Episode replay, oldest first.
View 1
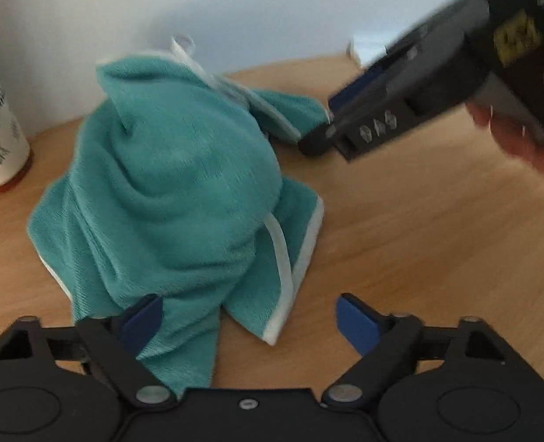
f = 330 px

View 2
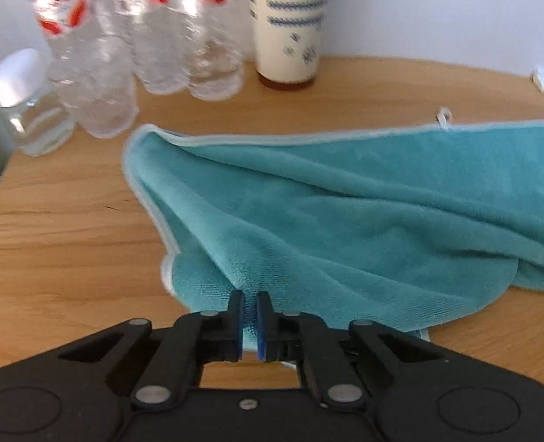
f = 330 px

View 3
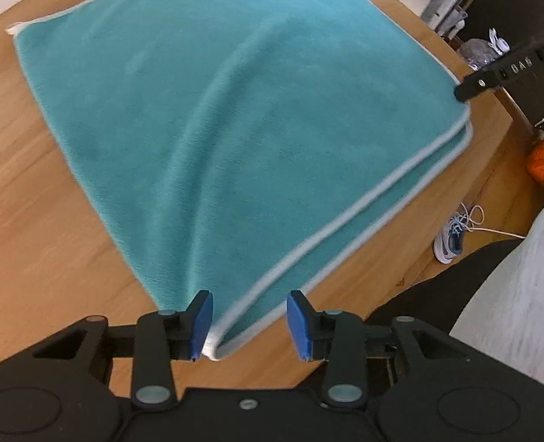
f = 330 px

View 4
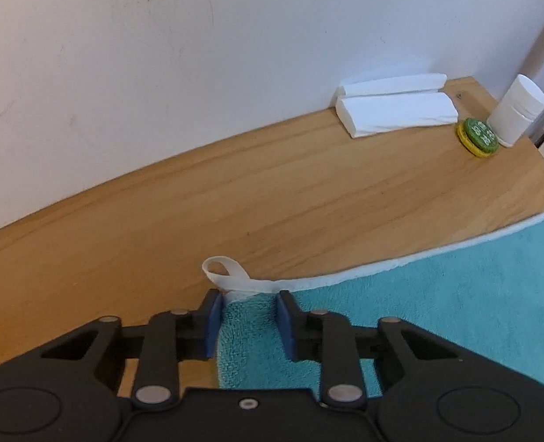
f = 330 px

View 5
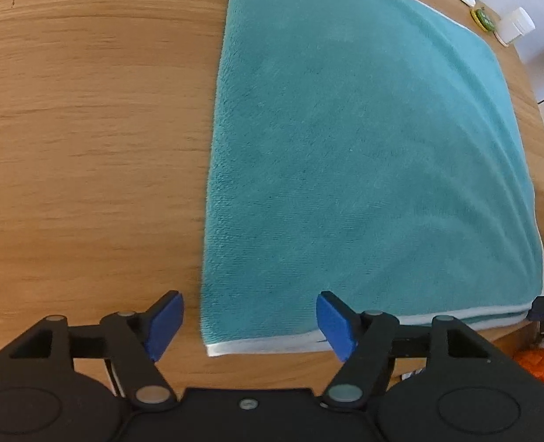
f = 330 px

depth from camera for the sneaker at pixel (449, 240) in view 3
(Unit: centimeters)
about 92.4 centimeters
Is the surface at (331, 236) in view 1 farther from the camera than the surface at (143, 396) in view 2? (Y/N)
Y
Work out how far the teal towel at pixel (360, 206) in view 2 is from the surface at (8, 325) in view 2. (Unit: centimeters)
about 30.8 centimeters
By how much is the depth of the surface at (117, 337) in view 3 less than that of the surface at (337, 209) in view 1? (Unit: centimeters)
15.6 centimeters
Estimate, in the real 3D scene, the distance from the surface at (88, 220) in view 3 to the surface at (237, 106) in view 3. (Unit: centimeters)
about 13.9 centimeters
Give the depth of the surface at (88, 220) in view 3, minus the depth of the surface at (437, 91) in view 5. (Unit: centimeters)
-5.9 centimeters
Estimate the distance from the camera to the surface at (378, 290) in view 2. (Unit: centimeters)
about 20.8 centimeters
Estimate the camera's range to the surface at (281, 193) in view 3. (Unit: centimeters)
about 22.8 centimeters
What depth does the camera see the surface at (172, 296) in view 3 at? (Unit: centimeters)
about 19.4 centimeters
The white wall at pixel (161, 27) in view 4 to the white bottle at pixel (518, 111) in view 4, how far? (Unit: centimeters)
about 31.3 centimeters
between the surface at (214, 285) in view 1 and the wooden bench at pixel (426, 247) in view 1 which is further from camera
the wooden bench at pixel (426, 247) in view 1
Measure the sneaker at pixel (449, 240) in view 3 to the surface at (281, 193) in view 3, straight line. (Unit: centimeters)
about 89.3 centimeters
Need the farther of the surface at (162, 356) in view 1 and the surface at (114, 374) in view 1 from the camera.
the surface at (162, 356) in view 1
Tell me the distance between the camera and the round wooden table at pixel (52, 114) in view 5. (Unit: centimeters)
about 15.9 centimeters
